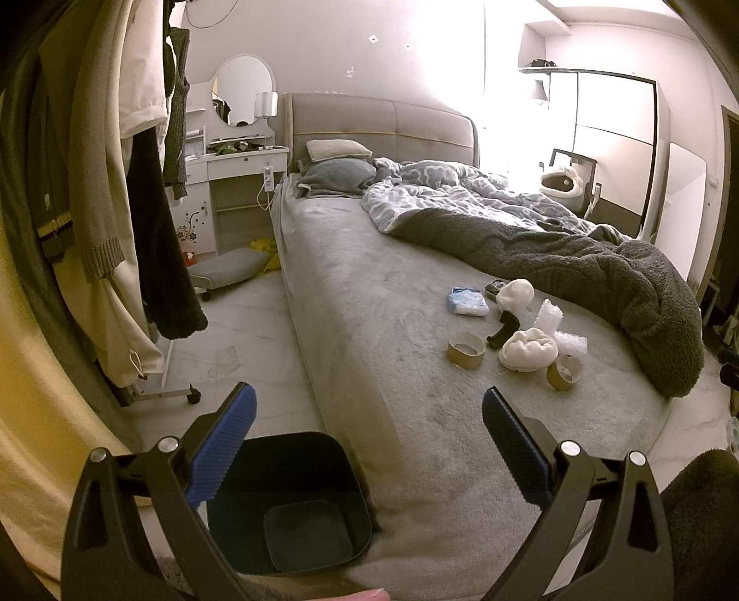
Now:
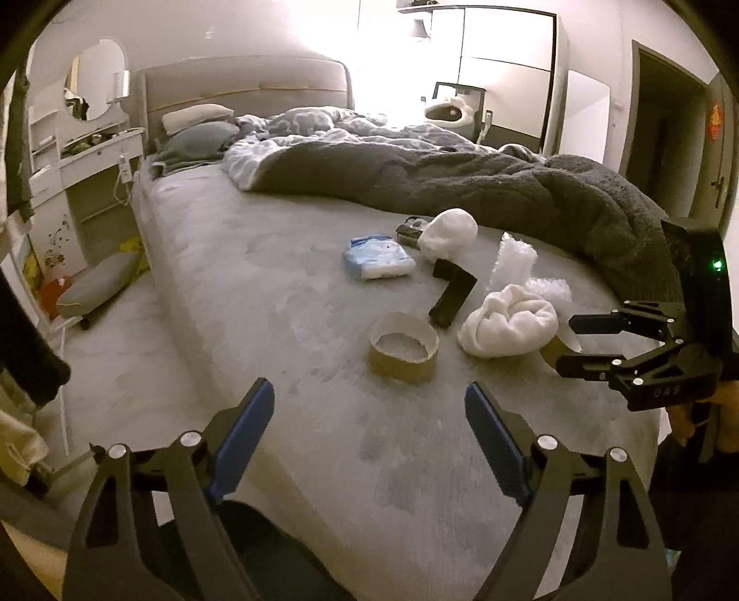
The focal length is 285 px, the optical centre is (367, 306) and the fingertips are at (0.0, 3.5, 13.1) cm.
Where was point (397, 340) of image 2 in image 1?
[464, 347]
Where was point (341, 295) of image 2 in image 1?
[439, 319]
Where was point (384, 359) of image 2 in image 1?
[453, 352]
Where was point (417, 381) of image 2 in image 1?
[467, 368]
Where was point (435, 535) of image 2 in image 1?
[451, 442]
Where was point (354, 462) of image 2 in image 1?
[423, 397]
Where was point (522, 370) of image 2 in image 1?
[531, 381]
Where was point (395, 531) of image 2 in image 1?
[431, 435]
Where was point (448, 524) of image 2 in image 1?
[459, 439]
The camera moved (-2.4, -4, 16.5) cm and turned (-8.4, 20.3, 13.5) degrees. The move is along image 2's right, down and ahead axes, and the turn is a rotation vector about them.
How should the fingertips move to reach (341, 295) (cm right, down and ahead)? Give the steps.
Match in image 1: (439, 319)
Lens distortion: small
Without the rotation = (439, 319) rotated by (8.4, -20.3, -13.5) degrees = (333, 272)
Parallax in y = 272 - 295 = -23 px
Pixels from centre = 272 - 306 = -34 px
Depth = (focal length · move down - pixels from centre · move ahead) / parallax = (285 · (-4) - (-34) · 16.5) / (-23) = (-1140 - (-561)) / (-23) = -579 / (-23) = 25.2 cm
Right of the camera = (x - centre x) · depth / focal length = (341 - 367) · 25.2 / 285 = -2.3 cm
Down from the camera = (y - centre y) · depth / focal length = (295 - 306) · 25.2 / 285 = -1.0 cm
From the fingertips = (right, down, depth) - fingertips = (-2.3, -1.0, 25.2) - (0.0, 3.5, 13.1) = (-2.3, -4.5, 12.1) cm
Between the fingers? no
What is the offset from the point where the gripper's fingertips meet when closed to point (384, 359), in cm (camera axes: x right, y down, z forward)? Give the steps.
Match in image 1: (453, 352)
Lens distortion: small
Without the rotation = (453, 352) rotated by (8.4, -20.3, -13.5) degrees = (353, 300)
Parallax in y = 300 - 359 = -59 px
Pixels from centre = 300 - 306 = -6 px
Depth = (focal length · move down - pixels from centre · move ahead) / parallax = (285 · (-4) - (-6) · 16.5) / (-59) = (-1140 - (-99)) / (-59) = -1041 / (-59) = 17.6 cm
Right of the camera = (x - centre x) · depth / focal length = (384 - 367) · 17.6 / 285 = 1.0 cm
Down from the camera = (y - centre y) · depth / focal length = (359 - 306) · 17.6 / 285 = 3.3 cm
From the fingertips = (right, down, depth) - fingertips = (1.0, 3.3, 17.6) - (0.0, 3.5, 13.1) = (1.0, -0.2, 4.5) cm
Between the fingers? no
